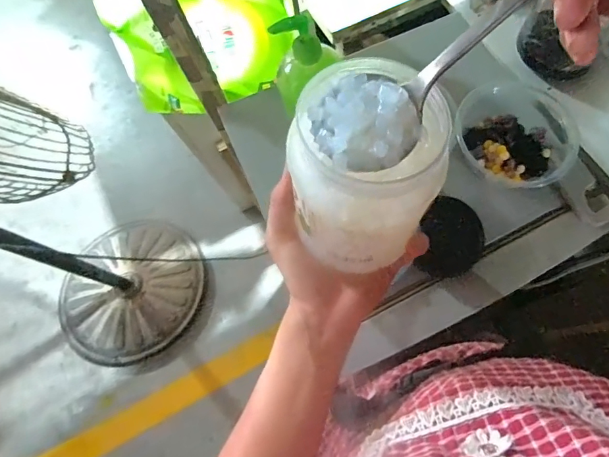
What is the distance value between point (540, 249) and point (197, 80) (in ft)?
1.640

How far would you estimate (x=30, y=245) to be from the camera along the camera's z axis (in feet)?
2.974

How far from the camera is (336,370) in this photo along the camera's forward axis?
333 millimetres

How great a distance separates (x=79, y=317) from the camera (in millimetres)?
1340

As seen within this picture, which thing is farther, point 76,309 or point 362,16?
point 76,309

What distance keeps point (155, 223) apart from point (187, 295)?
288mm

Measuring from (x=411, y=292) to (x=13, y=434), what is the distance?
135.0 cm

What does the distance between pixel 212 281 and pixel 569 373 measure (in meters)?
1.187

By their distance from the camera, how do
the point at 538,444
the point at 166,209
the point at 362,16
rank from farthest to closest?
the point at 166,209 → the point at 362,16 → the point at 538,444

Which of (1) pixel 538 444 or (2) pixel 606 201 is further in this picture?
(2) pixel 606 201

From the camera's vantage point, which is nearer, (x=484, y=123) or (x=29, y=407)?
(x=484, y=123)

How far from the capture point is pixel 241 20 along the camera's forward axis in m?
0.605

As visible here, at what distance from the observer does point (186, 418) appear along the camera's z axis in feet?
4.515

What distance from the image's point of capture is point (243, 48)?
655 millimetres

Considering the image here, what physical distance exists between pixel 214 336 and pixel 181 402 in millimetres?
203

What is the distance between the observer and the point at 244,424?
13.61 inches

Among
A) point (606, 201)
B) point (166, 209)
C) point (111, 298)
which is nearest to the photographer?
point (606, 201)

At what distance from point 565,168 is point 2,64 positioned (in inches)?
79.62

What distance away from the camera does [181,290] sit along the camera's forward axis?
1.342 metres

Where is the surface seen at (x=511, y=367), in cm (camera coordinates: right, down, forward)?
(15.5, 10.2, 30.2)

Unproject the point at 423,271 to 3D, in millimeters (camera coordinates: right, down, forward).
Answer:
(137, 47, 461)

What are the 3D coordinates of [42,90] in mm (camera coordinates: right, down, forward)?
(-950, -524, 1645)

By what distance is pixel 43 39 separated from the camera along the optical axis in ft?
5.805
